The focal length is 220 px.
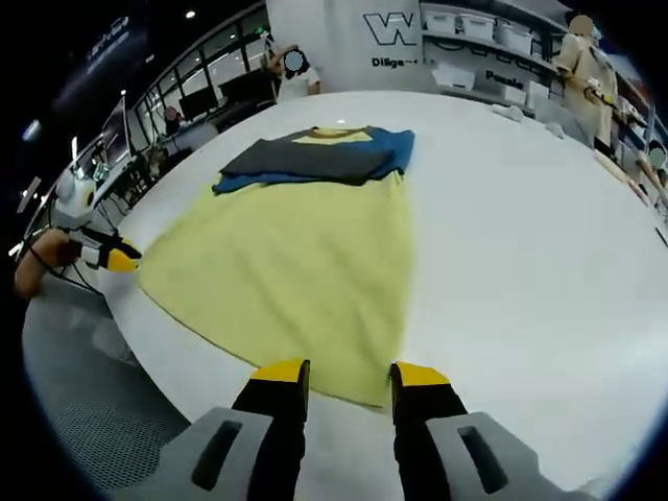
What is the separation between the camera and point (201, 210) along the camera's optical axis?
0.889ft

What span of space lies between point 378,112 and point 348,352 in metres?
0.580

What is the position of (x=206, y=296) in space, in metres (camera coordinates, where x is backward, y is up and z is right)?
(-0.170, -0.032, -0.128)

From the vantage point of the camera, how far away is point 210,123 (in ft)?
4.919

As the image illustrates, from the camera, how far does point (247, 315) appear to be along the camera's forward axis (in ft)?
0.506

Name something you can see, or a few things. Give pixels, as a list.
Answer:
- person [294, 71]

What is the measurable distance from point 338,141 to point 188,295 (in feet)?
1.072

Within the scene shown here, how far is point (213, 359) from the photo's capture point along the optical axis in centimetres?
13.3

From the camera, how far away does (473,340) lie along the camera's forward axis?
12.1 centimetres

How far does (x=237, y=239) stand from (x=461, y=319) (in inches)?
8.62

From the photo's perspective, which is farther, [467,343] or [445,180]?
[445,180]

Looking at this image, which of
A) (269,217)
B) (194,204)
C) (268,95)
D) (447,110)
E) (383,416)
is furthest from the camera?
(268,95)

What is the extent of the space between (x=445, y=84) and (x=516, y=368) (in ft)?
7.099

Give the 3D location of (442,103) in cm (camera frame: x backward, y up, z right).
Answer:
(-56.3, 54.6, 33.0)

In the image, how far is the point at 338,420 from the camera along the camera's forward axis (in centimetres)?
10.3

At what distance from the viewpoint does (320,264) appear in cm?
17.7

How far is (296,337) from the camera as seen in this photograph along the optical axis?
13.9cm

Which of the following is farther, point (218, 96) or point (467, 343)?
point (218, 96)
